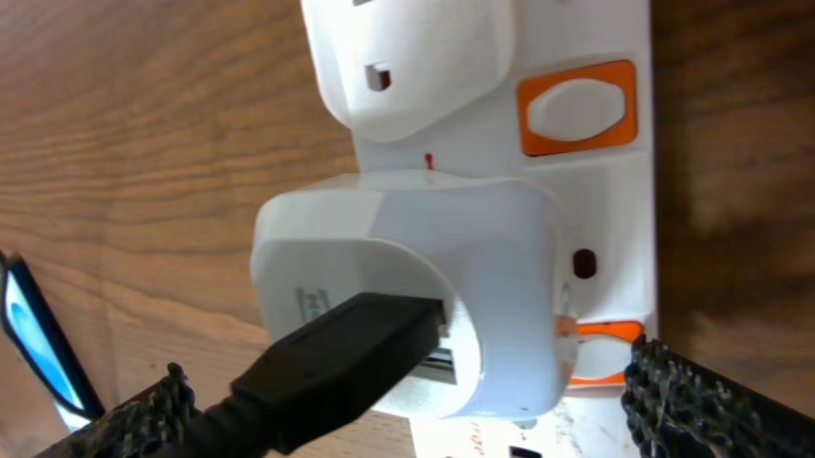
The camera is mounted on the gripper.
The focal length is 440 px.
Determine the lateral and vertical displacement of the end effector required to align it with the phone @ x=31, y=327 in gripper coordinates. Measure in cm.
28.8 left, then 13.2 down

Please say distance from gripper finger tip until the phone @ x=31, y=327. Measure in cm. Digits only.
37.8

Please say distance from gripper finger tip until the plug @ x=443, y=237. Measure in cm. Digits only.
4.3

